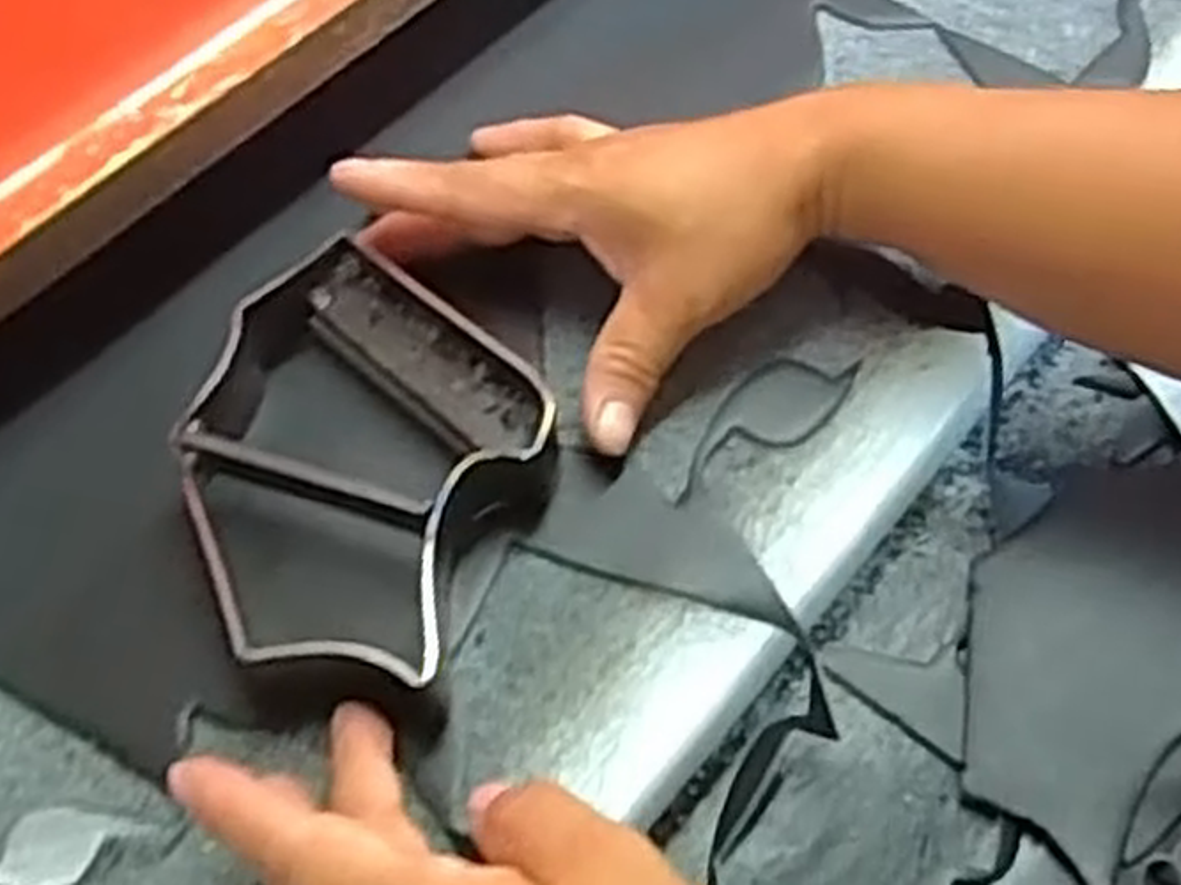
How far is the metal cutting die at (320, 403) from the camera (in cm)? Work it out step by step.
Edges: (457, 307), (238, 663)
Real span ≈ 12.5 cm
Apparent span = √((457 − 238)² + (663 − 307)²) = 418 px
Focal length ≈ 1360 px
Distance = focal length × real span / apparent span = 1360 × 12.5 / 418 = 40.7 cm
